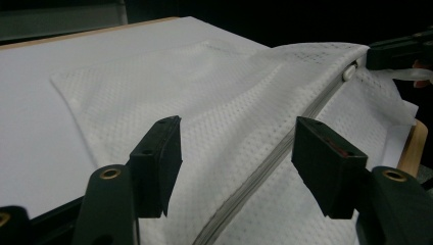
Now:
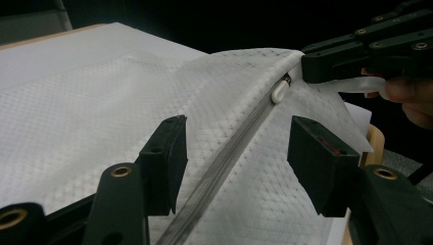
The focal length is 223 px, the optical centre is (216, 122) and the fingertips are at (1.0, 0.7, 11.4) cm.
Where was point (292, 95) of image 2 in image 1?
[357, 77]
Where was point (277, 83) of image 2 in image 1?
[347, 67]
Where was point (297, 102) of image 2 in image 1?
[359, 83]
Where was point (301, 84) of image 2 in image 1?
[364, 70]
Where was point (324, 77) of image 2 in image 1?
[383, 65]
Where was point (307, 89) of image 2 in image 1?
[369, 74]
